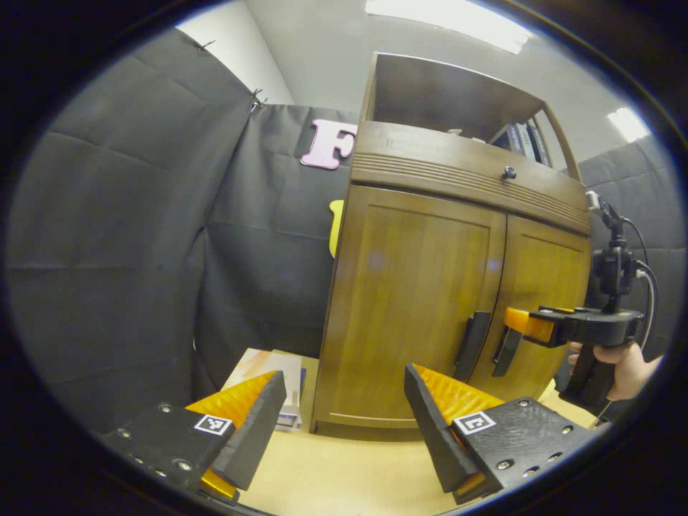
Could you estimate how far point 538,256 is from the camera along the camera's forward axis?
13.4 centimetres

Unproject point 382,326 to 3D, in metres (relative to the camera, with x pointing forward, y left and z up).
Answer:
(0.151, -0.027, -0.054)

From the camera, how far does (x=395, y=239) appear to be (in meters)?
0.147

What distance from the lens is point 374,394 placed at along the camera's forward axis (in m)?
0.155

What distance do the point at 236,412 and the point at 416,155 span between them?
0.695 feet

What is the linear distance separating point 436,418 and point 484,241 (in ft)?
0.427

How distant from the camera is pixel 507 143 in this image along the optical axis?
30.1cm

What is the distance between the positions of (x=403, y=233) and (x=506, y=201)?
3.59 inches

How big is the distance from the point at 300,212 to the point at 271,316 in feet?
1.151

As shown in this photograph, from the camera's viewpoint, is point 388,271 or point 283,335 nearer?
point 388,271

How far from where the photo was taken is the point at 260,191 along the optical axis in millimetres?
640

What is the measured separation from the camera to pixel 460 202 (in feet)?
0.474

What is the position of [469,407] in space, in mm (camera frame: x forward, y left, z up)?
(69, -56, -75)

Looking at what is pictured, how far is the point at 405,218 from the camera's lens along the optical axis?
0.481 ft

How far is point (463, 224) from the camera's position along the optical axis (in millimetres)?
142

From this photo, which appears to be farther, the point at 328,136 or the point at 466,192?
the point at 328,136
